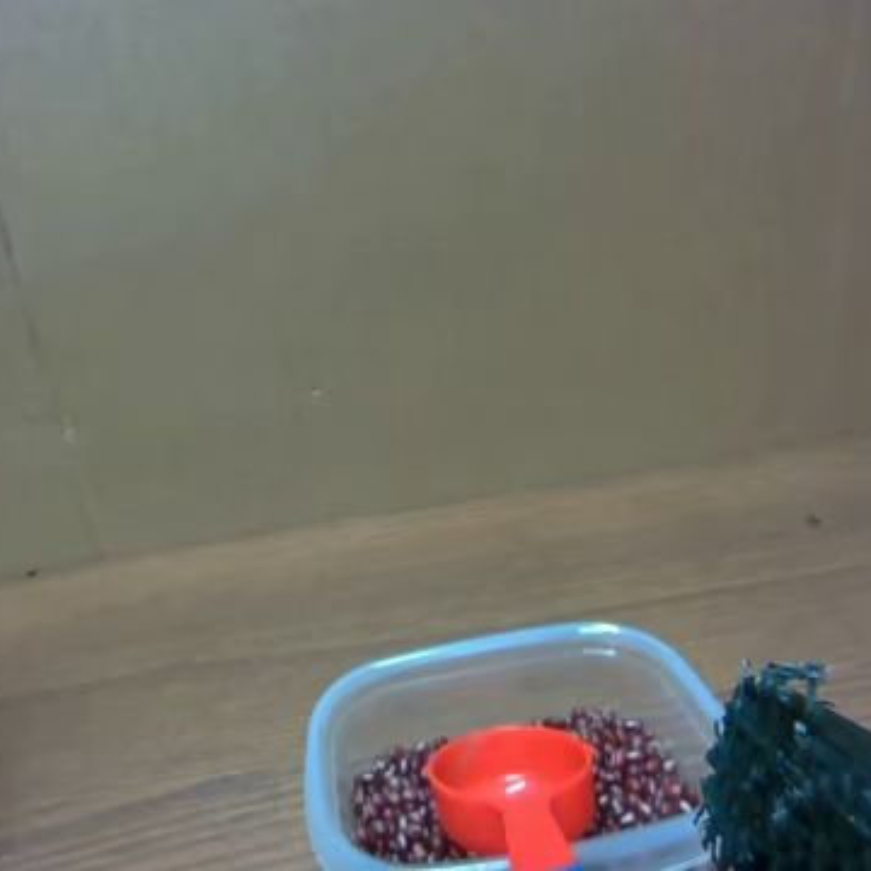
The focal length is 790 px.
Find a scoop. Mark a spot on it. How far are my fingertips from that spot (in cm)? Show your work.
Where the fingertips would meet: pixel (342, 720), depth ≈ 9.5 cm
Scoop: pixel (509, 775), depth ≈ 33.0 cm
Forward = object depth − fingertip depth = 33.0 − 9.5 = 23.5 cm
Right of the fingertips ≈ 7.0 cm
Down from the fingertips ≈ 11.0 cm
Total distance = √(forward² + right² + down²) = √(23.5² + 7.0² + 11.0²) = 26.9 cm
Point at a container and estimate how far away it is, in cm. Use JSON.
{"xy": [504, 678], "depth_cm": 34.8}
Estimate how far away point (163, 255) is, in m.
0.549
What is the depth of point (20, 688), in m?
0.496
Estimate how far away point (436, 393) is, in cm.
59.4
